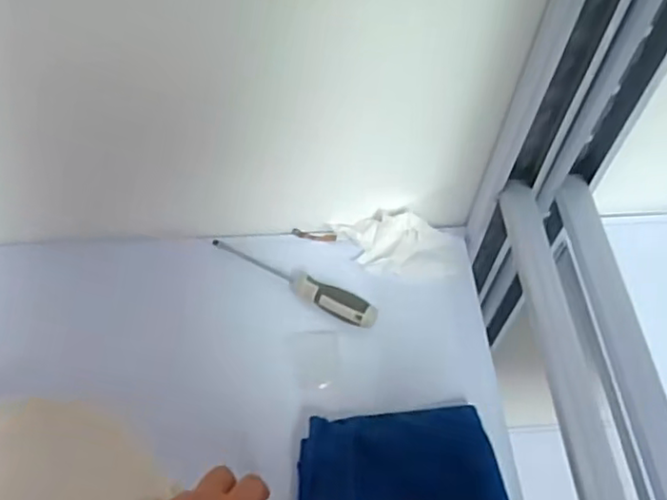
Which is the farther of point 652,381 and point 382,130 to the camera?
point 382,130

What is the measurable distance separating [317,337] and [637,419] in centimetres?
28.4

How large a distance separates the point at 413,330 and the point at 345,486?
176mm

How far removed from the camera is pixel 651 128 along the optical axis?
2.284 feet

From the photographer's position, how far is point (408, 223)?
667 millimetres

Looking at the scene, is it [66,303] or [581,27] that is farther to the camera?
[66,303]

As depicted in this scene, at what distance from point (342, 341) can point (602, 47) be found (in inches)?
13.38

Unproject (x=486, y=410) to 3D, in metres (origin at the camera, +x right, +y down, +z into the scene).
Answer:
(0.142, 0.148, 0.599)

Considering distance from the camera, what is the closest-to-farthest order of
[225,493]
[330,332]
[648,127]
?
[225,493]
[330,332]
[648,127]

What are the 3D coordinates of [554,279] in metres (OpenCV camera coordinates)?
(0.198, 0.027, 0.581)

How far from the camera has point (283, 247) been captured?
0.684m

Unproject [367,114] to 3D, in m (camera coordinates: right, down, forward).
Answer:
(0.035, -0.139, 0.662)

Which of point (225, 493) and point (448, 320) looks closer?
point (225, 493)

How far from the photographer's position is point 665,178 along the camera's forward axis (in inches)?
27.34

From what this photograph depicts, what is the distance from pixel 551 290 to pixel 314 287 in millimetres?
222

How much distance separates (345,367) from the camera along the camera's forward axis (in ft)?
2.009

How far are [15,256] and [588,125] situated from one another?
22.33 inches

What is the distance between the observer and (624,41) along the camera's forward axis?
0.475 m

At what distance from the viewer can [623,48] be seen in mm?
479

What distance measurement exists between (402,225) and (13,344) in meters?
0.406

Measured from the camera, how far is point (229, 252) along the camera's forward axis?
679 mm

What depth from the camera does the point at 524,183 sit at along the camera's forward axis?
24.57 inches

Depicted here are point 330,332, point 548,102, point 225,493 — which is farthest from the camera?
point 330,332
